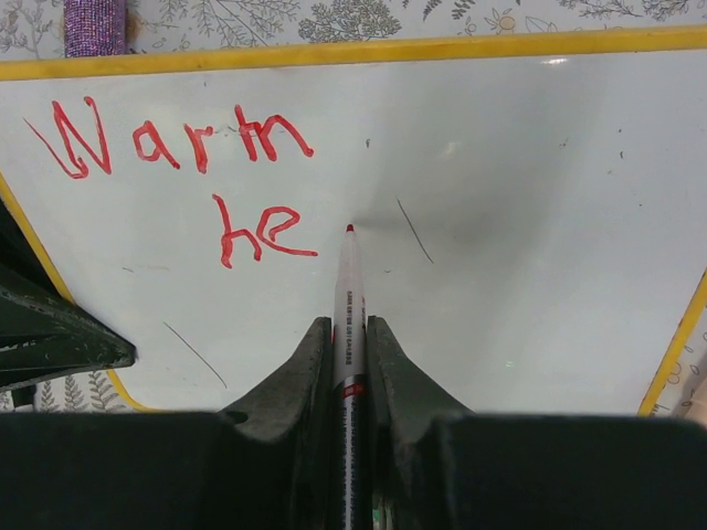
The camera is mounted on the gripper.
pixel x=347, y=181 depth (from camera): 7 inches
pixel x=111, y=102 depth (from camera): 7 inches
pixel x=405, y=320 depth (from camera): 9 inches
pixel x=586, y=171 depth (from camera): 7 inches
